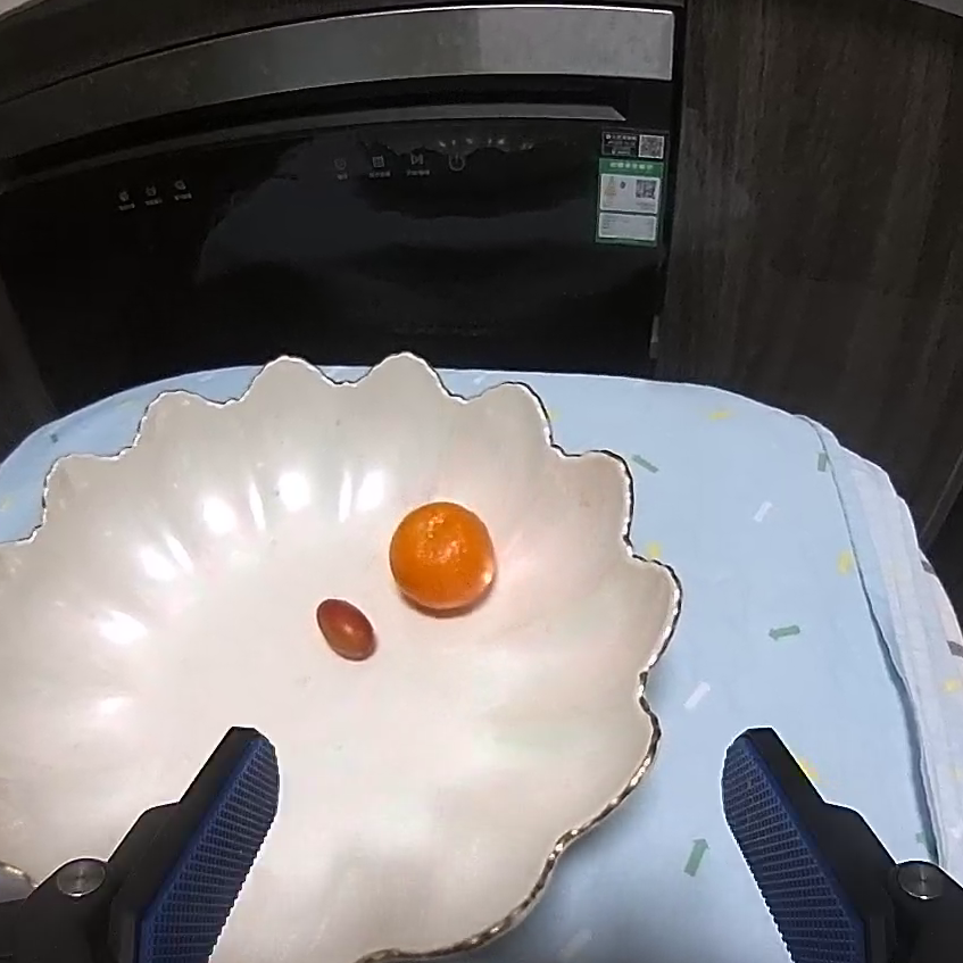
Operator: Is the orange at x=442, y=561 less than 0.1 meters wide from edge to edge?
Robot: Yep.
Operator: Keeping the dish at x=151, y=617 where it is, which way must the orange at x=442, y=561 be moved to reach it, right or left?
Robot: left
